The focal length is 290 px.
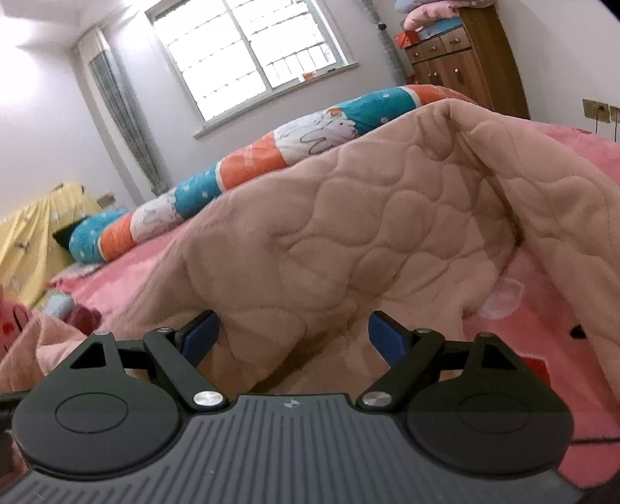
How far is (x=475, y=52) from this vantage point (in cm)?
92.5

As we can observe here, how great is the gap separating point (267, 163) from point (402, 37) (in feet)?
4.847

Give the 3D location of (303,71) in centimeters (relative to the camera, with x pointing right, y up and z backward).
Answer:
(2.3, 142.2, -196.8)

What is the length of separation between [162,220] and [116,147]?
68.78 inches

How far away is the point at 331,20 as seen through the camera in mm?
1629

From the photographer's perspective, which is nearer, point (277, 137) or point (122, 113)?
point (277, 137)

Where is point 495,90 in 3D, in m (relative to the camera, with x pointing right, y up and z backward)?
(0.924, 0.758, -0.970)

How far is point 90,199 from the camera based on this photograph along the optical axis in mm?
1559

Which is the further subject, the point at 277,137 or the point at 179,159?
the point at 179,159

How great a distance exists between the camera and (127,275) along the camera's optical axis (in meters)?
0.675

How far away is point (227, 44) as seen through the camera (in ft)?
6.085

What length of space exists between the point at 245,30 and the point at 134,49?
39.93 inches

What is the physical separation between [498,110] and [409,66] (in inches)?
38.36

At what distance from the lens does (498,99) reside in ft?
3.235

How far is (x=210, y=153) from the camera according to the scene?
2141 mm

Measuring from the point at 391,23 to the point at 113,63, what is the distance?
2296mm

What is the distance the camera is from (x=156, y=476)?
3.2cm

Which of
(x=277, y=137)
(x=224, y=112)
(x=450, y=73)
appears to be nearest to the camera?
(x=277, y=137)

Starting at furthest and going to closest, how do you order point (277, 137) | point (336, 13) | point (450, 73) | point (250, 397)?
point (336, 13)
point (450, 73)
point (277, 137)
point (250, 397)

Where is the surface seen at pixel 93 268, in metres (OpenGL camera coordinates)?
(-0.904, -0.078, -1.012)

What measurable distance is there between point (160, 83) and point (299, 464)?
8.660 feet

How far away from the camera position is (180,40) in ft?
5.897

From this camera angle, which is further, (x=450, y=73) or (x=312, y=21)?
(x=312, y=21)
